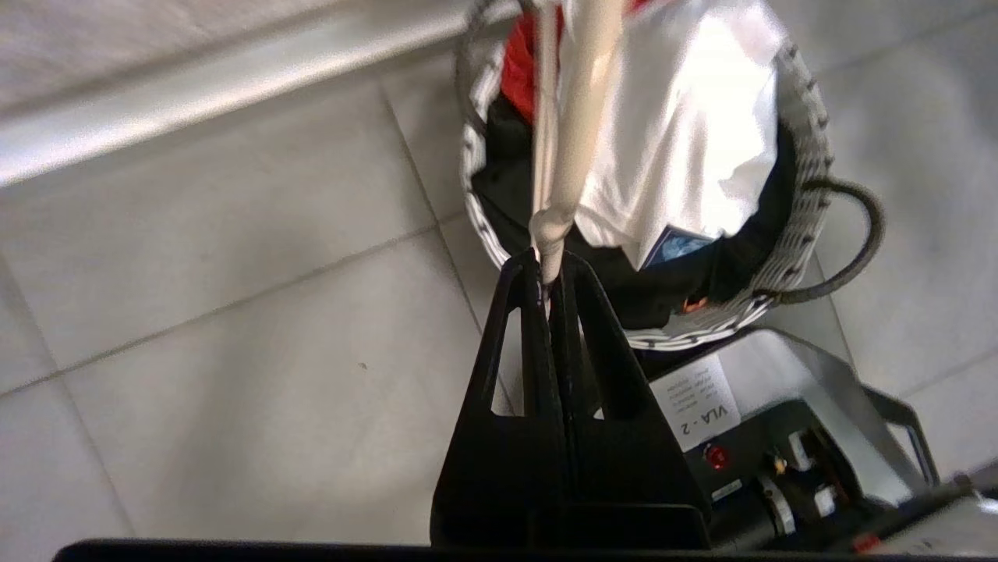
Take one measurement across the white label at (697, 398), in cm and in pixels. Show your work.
Actual size ≈ 9.6 cm
Opposite edges: (682, 367), (715, 436)
Size in the image = √((715 - 682)² + (436 - 367)²) = 76 px
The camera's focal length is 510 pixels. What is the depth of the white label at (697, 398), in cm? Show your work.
Distance = focal length × actual size / size in the image = 510 × 9.6 / 76 = 64.4 cm
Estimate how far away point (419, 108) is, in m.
0.80
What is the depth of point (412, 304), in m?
0.81
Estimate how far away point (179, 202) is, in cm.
75.9
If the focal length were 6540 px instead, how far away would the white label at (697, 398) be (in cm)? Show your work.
Distance = focal length × actual size / size in the image = 6540 × 9.6 / 76 = 826.1 cm
